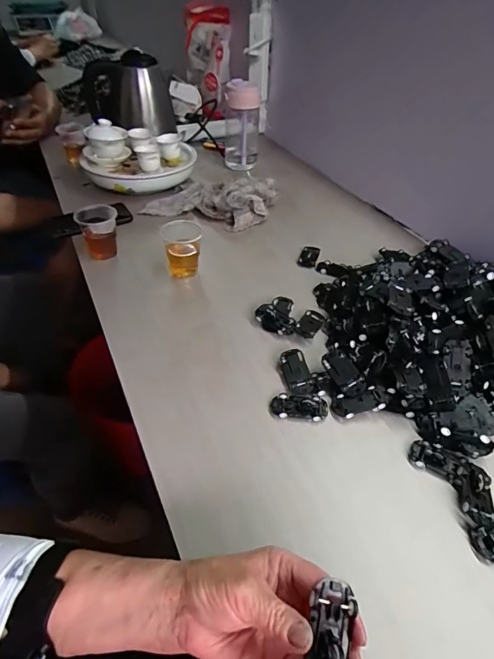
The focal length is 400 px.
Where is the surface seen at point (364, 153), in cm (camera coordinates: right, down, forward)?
(44.9, -67.4, 155.0)

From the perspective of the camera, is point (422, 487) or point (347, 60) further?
point (347, 60)

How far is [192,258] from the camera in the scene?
0.655 m

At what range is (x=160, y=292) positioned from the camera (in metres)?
0.622

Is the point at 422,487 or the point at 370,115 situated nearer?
the point at 422,487

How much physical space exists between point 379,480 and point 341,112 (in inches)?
53.38

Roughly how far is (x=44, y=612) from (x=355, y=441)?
0.319 metres

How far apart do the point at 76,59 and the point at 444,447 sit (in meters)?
1.947

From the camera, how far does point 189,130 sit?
1.071m

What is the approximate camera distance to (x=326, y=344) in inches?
21.76

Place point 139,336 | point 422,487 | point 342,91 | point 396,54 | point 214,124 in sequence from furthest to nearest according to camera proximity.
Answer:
point 342,91, point 396,54, point 214,124, point 139,336, point 422,487

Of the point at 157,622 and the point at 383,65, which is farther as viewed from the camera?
the point at 383,65

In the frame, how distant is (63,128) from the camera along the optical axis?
908 mm

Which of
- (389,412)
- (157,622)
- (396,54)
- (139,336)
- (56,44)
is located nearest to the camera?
(157,622)

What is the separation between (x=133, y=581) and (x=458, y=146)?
1609 mm

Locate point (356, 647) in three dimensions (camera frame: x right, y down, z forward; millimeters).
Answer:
(68, 199, 253)

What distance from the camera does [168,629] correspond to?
0.935 ft

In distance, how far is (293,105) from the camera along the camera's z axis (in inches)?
52.71

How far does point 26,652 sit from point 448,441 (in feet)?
1.363

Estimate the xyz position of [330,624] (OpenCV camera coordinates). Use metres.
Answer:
(0.053, 0.186, 0.256)

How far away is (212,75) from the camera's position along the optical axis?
1201 mm

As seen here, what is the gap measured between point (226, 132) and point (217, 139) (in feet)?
0.115

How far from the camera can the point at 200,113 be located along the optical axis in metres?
1.072
